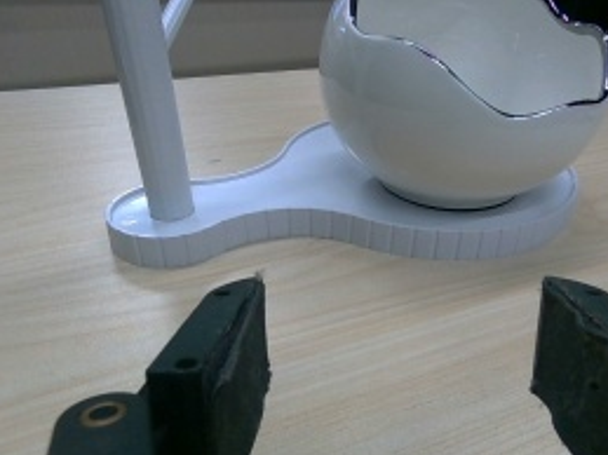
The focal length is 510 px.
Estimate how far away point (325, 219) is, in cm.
24.2
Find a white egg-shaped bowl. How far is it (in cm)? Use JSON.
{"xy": [435, 127], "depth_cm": 19.9}
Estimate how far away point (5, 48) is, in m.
1.287
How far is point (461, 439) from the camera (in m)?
0.152
